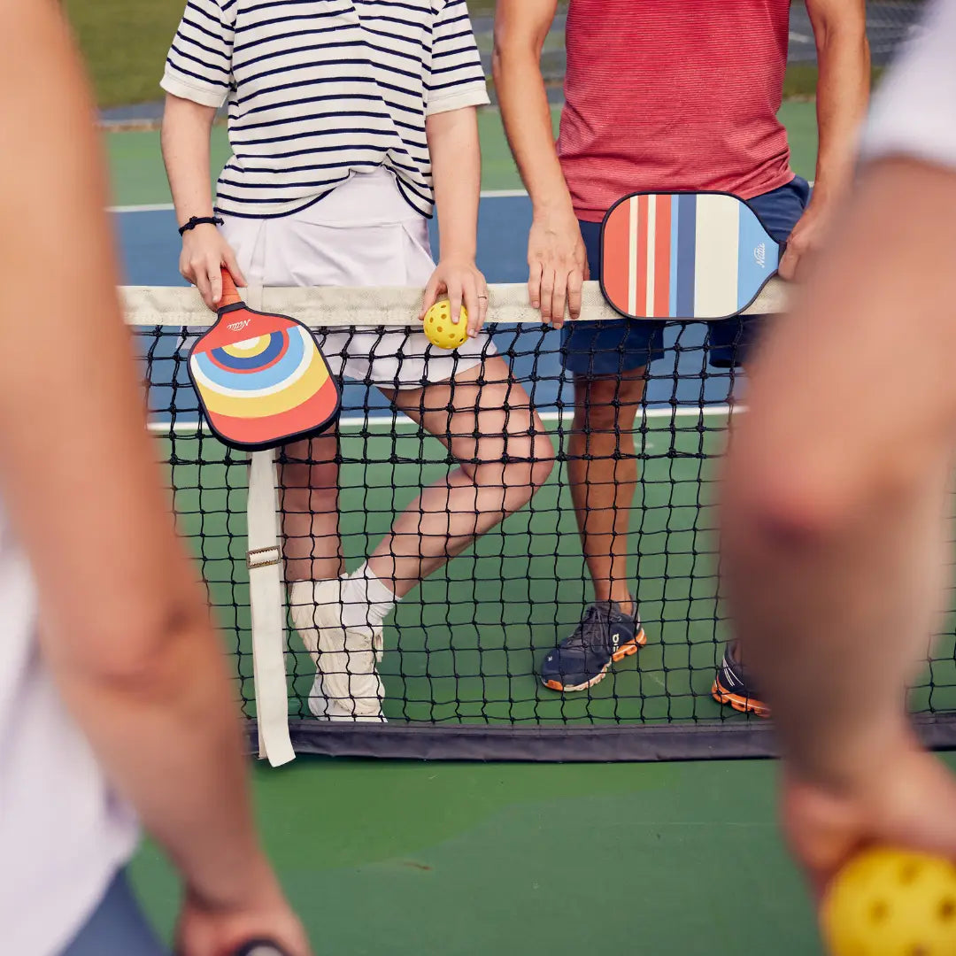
farther target (point x=751, y=449, point x=616, y=742) - Point x=616, y=742
farther target (the blue and red striped pickleball paddle @ x=261, y=378, the navy running shoe with orange sole @ x=593, y=648) - The navy running shoe with orange sole
farther target (the white net tape, point x=157, y=574) - The white net tape
